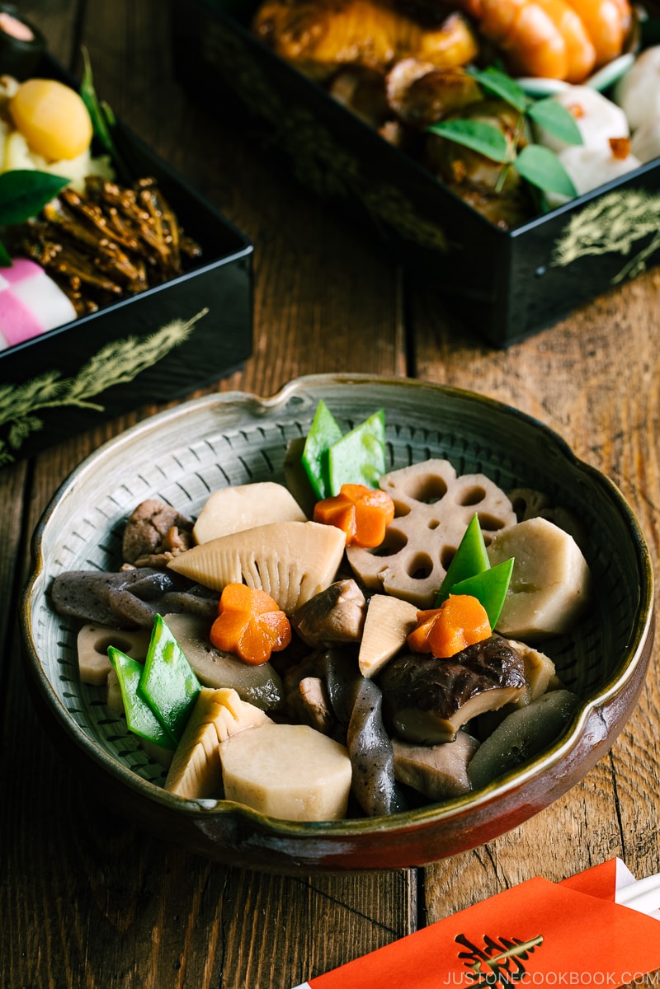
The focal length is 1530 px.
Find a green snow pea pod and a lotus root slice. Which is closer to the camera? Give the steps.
Green snow pea pod: at (168, 681), depth ≈ 46.0 cm
Lotus root slice: at (427, 527), depth ≈ 51.2 cm
Depths: 46.0 < 51.2
Answer: green snow pea pod
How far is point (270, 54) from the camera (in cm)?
69.0
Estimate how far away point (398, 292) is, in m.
0.696
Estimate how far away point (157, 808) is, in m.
0.430
